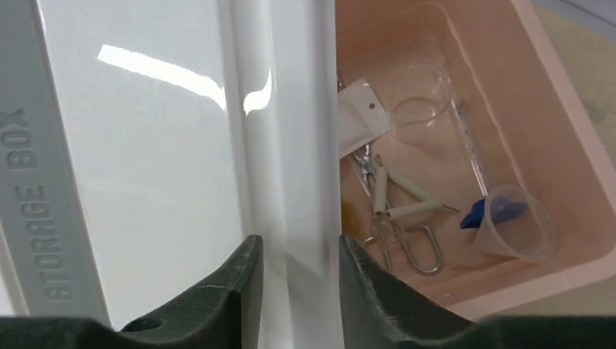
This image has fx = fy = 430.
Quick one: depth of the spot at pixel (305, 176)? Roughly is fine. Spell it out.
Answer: one hundred forty-seven millimetres
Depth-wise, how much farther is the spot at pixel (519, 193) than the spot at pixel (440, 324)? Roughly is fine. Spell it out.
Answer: two hundred eighty-six millimetres
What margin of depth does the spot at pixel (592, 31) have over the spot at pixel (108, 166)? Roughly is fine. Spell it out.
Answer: two hundred seventy-nine millimetres
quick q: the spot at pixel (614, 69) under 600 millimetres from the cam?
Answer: yes
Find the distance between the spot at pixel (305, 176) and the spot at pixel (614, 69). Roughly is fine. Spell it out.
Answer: four hundred eight millimetres
